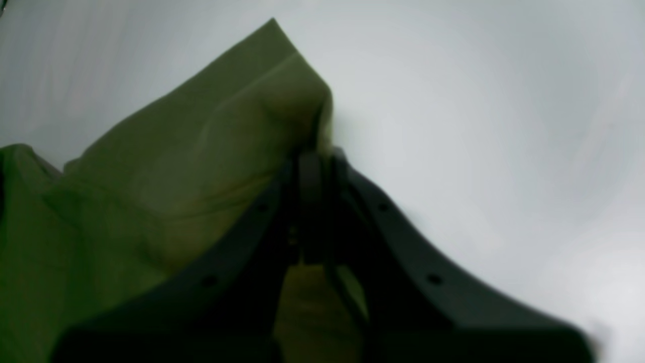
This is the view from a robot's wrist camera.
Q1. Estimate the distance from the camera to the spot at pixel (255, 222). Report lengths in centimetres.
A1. 7.3 centimetres.

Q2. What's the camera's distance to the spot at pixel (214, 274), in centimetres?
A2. 5.8 centimetres.

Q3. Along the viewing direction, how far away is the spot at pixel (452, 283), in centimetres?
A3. 5.5 centimetres.

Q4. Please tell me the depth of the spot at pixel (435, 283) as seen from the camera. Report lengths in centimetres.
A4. 5.7 centimetres.

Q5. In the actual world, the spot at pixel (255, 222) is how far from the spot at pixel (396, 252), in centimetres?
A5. 3.6 centimetres.

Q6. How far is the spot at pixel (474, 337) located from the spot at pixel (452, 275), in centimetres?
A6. 1.9 centimetres.

